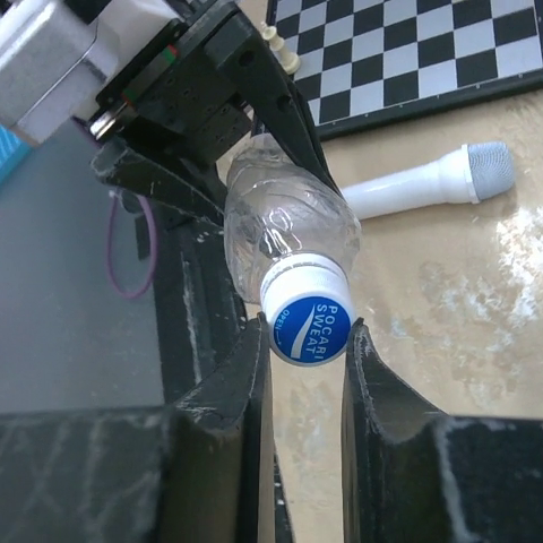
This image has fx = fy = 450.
Measured at the fingertips, my distance to the blue cap at (308, 322) is 1.3cm.
